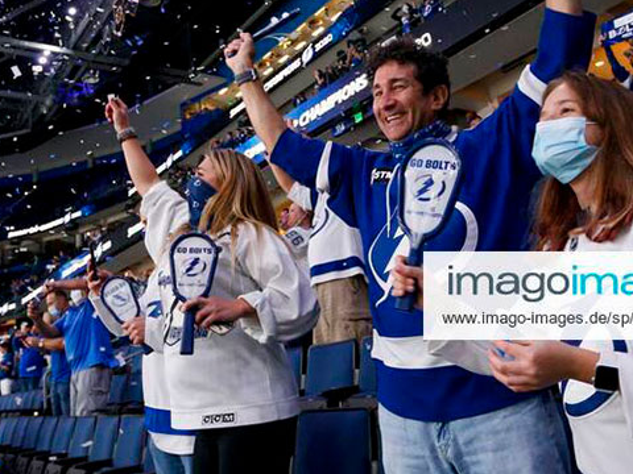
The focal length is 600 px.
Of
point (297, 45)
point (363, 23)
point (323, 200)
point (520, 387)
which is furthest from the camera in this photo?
point (297, 45)

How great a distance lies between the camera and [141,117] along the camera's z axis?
21628 mm

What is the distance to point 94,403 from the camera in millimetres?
5516

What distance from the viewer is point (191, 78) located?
1663 cm

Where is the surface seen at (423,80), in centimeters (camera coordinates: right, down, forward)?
(26, -38, 143)

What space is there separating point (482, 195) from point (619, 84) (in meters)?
0.33

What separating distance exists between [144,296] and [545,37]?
171 cm

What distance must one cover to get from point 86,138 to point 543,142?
87.6 ft

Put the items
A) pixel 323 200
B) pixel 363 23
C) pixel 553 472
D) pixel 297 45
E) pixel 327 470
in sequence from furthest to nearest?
pixel 297 45 → pixel 363 23 → pixel 327 470 → pixel 323 200 → pixel 553 472

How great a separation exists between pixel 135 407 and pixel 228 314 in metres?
3.86

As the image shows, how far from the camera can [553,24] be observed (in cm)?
119

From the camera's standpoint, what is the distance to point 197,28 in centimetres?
1550

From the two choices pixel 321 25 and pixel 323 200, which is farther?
pixel 321 25

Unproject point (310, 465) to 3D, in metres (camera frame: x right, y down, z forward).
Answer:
(-0.03, 0.97, 2.70)

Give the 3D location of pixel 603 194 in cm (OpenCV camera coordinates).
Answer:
(49, -8, 104)

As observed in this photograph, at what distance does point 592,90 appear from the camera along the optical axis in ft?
3.56

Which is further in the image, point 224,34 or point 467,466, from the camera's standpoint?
point 224,34

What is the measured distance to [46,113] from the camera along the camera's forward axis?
54.4 ft

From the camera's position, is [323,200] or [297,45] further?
[297,45]

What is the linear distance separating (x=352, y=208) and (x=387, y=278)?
0.87 ft

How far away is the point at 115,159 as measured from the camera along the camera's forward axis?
24.8 m

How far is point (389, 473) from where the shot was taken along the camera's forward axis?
1.29m

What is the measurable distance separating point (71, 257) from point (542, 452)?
24.8m
